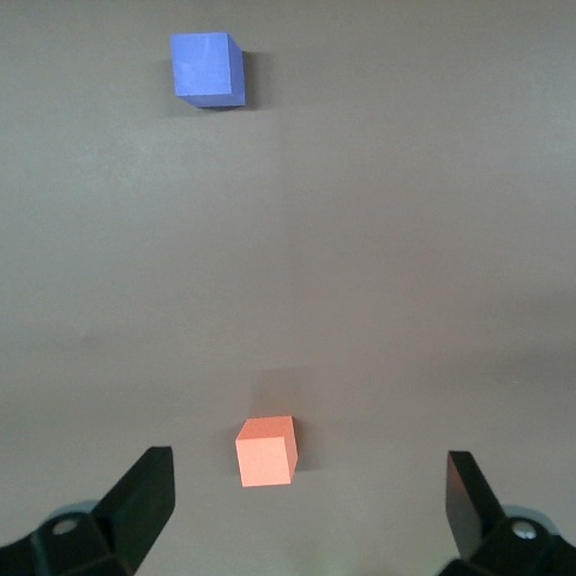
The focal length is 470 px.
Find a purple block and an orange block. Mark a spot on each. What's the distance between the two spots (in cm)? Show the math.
Purple block: at (208, 69), depth: about 47.5 cm
Orange block: at (267, 451), depth: about 55.4 cm
Difference in the image plane: about 42.4 cm
Depth difference = 55.4 - 47.5 = 7.9 cm
Total distance = sqrt(difference in the image plane^2 + depth difference^2) = sqrt(42.4^2 + 7.9^2) = 43.1 cm
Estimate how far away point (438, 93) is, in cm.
53.0
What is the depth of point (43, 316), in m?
0.60
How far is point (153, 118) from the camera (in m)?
0.55
